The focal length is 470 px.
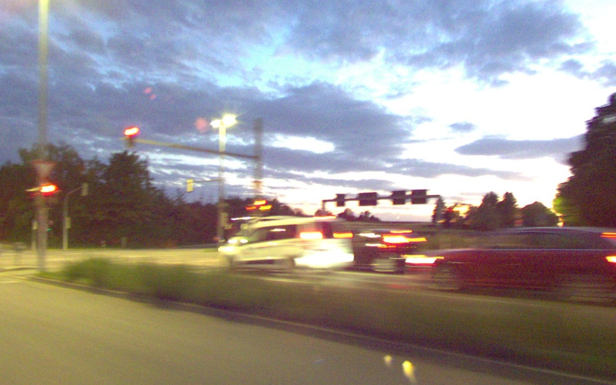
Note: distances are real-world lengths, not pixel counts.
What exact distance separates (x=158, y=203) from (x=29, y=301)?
56.9 meters

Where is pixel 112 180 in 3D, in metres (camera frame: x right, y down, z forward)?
(-25.49, -1.59, 58.92)

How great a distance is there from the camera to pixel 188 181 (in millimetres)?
44158

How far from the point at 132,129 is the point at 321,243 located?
1200cm

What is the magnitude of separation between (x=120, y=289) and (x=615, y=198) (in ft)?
106

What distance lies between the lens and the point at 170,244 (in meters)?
64.5

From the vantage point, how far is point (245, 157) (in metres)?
26.9

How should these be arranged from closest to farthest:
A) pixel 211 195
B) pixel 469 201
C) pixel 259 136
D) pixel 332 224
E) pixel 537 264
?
pixel 537 264, pixel 332 224, pixel 259 136, pixel 469 201, pixel 211 195

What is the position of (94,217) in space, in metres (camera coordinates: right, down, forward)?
(-29.30, 3.31, 61.28)

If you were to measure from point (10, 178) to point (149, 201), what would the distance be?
2137 cm

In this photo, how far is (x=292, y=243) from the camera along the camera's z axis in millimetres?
14178

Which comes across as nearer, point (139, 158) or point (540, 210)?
point (540, 210)

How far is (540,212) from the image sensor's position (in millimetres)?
38398

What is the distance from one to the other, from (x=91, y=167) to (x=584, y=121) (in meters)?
55.3

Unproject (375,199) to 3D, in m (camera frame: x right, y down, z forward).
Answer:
(10.70, 1.15, 76.79)

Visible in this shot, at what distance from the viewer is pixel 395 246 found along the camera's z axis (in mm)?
15457

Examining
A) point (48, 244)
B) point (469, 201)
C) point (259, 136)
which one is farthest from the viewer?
point (48, 244)

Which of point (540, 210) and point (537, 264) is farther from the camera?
point (540, 210)

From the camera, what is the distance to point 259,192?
89.3 feet

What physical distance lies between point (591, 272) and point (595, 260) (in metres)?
0.24

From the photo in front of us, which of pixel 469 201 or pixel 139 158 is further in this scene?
pixel 139 158

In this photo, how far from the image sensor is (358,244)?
1672 centimetres

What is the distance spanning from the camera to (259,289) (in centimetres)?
876
